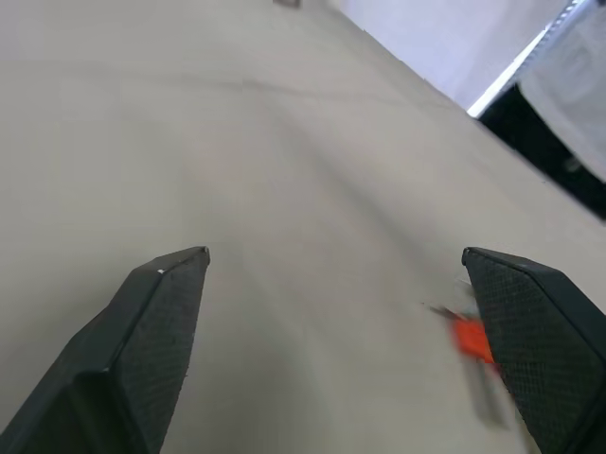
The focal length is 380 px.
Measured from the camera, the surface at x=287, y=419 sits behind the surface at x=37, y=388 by 38 mm.
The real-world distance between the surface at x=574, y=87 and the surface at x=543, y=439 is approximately 643 mm.
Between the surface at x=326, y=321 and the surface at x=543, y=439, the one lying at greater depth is the surface at x=326, y=321.
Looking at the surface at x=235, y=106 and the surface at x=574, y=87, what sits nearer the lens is the surface at x=235, y=106.
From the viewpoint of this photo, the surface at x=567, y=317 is 64 mm away.
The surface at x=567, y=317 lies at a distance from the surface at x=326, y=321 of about 74 mm.
